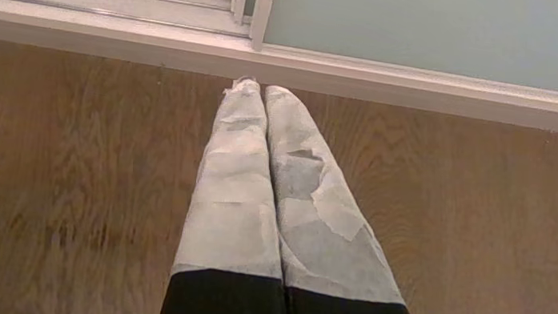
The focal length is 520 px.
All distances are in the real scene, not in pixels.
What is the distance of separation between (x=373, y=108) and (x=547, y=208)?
30.0 cm

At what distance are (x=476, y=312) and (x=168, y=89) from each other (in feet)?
1.790

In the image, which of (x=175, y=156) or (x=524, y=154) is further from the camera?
(x=524, y=154)

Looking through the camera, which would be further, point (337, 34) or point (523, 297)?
point (523, 297)

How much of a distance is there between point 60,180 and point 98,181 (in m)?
0.053

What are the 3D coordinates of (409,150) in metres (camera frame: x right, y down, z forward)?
(0.199, -0.011, 0.828)

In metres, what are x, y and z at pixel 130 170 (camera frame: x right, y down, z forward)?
(-0.215, 0.019, 0.733)

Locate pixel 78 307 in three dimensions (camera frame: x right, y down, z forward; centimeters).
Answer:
(-26.3, 19.8, 65.9)

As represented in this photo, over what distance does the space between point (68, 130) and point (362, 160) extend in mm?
444

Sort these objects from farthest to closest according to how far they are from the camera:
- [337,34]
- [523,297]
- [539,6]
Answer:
[523,297] > [337,34] > [539,6]

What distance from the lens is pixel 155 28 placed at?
2.408ft

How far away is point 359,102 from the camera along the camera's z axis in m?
0.839

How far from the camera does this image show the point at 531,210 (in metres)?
0.835

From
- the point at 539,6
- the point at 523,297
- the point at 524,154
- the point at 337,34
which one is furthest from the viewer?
the point at 524,154

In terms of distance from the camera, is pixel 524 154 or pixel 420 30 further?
pixel 524 154

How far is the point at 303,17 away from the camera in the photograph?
670mm

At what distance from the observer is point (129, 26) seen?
727 mm

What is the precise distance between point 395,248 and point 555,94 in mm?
329

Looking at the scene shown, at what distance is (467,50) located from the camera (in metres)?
0.716

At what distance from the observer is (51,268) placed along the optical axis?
668 mm

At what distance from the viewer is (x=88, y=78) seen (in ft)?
2.510

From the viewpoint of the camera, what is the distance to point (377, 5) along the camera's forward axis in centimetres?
63.7

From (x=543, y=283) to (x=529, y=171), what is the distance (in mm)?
170
